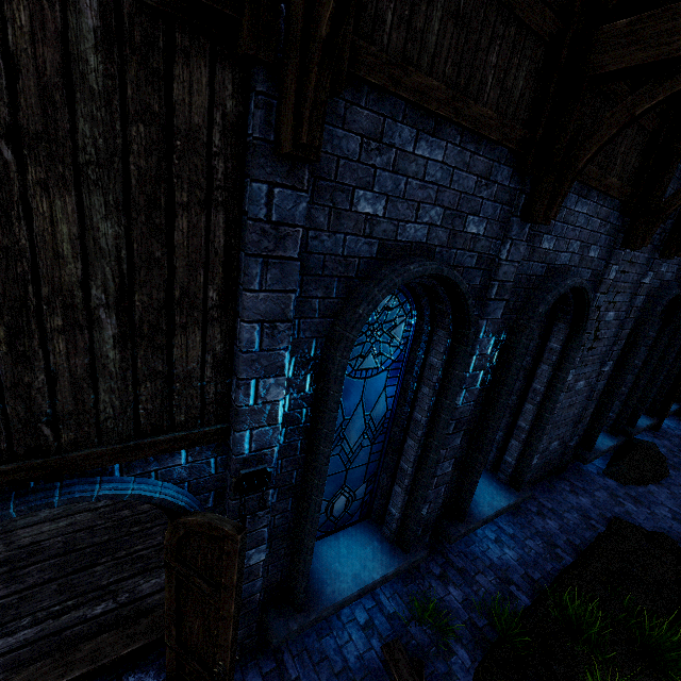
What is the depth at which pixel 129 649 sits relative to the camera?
3.83 m

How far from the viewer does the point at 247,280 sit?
2441 millimetres

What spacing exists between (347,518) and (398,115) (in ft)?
16.3

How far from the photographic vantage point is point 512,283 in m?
4.26

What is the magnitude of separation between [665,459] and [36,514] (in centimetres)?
1491

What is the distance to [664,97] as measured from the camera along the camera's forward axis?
2.87m

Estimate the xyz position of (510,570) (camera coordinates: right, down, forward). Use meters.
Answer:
(2.81, 3.82, 5.64)

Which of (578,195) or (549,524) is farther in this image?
(549,524)

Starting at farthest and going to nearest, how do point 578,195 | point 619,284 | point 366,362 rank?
point 619,284
point 578,195
point 366,362

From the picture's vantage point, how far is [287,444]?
330 cm

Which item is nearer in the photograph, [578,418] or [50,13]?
[50,13]

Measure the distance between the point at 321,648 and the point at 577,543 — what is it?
5200 mm

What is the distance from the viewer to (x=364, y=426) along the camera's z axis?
175 inches

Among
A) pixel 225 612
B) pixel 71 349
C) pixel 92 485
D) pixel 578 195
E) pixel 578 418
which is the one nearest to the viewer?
pixel 71 349

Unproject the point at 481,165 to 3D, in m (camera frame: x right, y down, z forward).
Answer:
(1.39, -1.72, 3.35)

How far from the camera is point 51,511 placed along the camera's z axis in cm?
534

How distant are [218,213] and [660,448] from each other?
14081 millimetres

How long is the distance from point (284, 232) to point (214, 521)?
2.27m

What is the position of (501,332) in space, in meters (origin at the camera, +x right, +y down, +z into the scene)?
(2.21, -0.11, 4.68)

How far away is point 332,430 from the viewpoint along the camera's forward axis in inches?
124

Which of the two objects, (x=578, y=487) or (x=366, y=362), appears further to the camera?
(x=578, y=487)

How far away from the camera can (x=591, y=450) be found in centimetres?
838

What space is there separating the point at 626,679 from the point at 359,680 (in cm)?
310
